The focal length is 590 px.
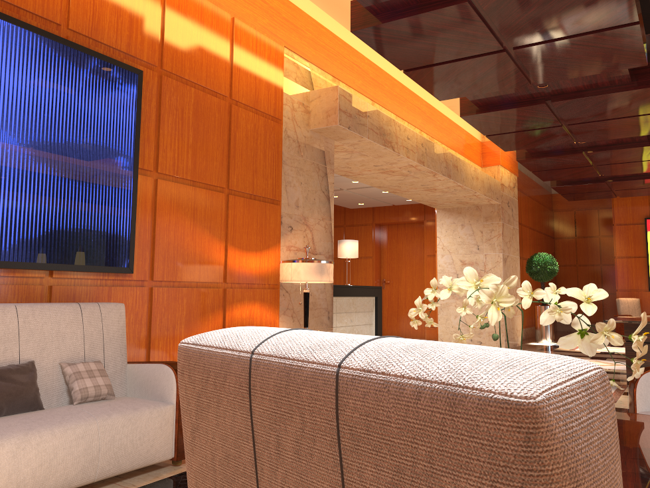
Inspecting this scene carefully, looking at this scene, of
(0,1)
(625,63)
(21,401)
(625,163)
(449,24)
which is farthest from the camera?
(625,163)

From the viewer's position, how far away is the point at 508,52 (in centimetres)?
557

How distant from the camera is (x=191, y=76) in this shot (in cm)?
468

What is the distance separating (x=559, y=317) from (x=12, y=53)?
3232mm

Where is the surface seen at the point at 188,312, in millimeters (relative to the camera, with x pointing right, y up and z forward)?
(-1059, -526, 4573)

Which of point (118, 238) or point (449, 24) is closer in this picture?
point (118, 238)

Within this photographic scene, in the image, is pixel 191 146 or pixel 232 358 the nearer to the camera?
pixel 232 358

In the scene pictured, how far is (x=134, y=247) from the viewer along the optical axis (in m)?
4.07

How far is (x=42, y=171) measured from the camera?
11.5 feet

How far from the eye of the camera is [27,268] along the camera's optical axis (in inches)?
134

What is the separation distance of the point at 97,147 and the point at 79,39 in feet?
2.38

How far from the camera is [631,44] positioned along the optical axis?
17.4 feet

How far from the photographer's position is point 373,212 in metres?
14.2

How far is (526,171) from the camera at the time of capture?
14.8 m

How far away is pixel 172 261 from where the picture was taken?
4.45 metres

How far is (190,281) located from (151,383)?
1.17 m

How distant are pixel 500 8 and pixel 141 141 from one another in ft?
9.81

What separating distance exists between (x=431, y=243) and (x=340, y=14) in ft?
24.6

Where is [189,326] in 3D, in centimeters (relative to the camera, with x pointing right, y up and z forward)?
(-105, -64, 458)

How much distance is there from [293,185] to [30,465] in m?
3.77

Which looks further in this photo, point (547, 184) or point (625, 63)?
point (547, 184)

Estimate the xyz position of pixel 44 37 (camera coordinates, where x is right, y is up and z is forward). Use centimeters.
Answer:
(-171, 126, 354)

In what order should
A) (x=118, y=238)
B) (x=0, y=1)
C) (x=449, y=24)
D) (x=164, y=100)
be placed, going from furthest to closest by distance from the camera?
(x=449, y=24) → (x=164, y=100) → (x=118, y=238) → (x=0, y=1)
